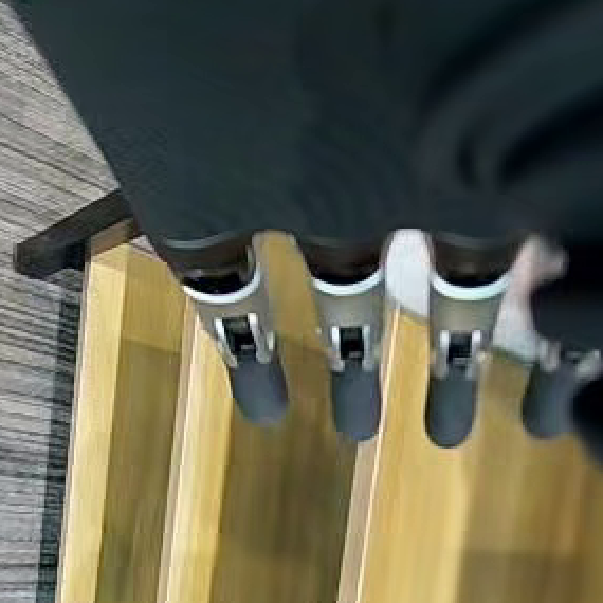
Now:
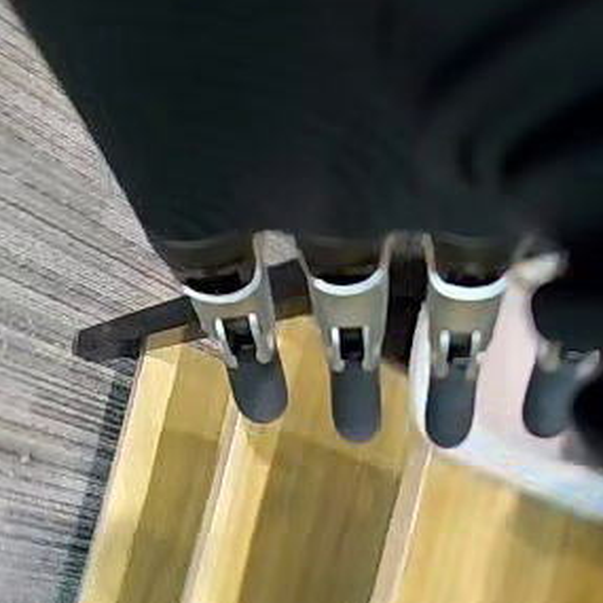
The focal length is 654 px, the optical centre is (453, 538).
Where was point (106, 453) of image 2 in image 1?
[66, 377]
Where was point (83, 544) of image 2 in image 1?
[58, 474]
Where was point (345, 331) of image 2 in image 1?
on the gripper
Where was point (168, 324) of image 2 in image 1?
[107, 223]
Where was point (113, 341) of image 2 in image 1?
[54, 250]
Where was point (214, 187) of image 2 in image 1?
on the gripper
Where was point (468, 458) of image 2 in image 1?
hidden
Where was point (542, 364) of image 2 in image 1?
on the gripper
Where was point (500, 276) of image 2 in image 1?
on the gripper
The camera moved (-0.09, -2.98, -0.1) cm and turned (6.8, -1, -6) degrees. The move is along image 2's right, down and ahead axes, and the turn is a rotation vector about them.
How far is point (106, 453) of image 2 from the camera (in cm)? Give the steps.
In image 1: (66, 377)
Lens distortion: small
With the camera's turn undone = (66, 377) rotated by (-6.8, 1, 6) degrees = (105, 421)
Parallax in y = 421 − 453 = -32 px
Pixels from centre = 421 − 538 = -117 px
Depth = (focal length × move down − pixels from centre × move ahead) ÷ parallax = (654 × (-2.98) − (-117) × (-0.1)) ÷ (-32) = (-1948.92 − 11.7) ÷ (-32) = -1960.62 ÷ (-32) = 61.3 cm
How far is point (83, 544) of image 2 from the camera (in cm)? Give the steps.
In image 1: (58, 474)
Lens distortion: small
With the camera's turn undone = (58, 474) rotated by (-6.8, 1, 6) degrees = (81, 512)
Parallax in y = 512 − 544 = -32 px
Pixels from centre = 512 − 538 = -26 px
Depth = (focal length × move down − pixels from centre × move ahead) ÷ parallax = (654 × (-2.98) − (-26) × (-0.1)) ÷ (-32) = (-1948.92 − 2.6) ÷ (-32) = -1951.52 ÷ (-32) = 61.0 cm
